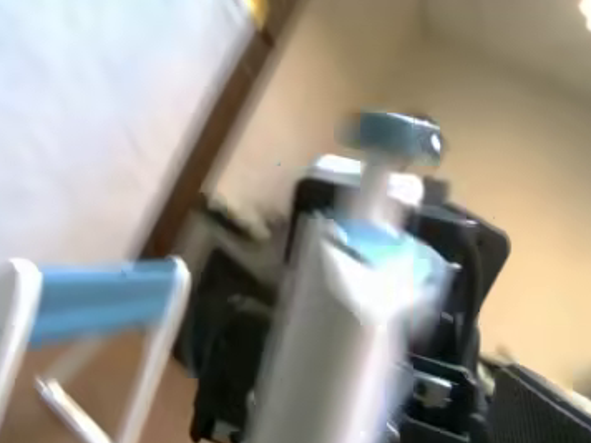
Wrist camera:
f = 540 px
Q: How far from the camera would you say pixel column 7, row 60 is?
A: 63.5 cm
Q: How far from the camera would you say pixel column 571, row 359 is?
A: 295.6 cm
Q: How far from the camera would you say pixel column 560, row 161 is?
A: 313.7 cm
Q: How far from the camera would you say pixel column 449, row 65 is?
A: 342.6 cm
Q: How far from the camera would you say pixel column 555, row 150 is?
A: 315.6 cm
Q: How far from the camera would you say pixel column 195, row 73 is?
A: 105.7 cm
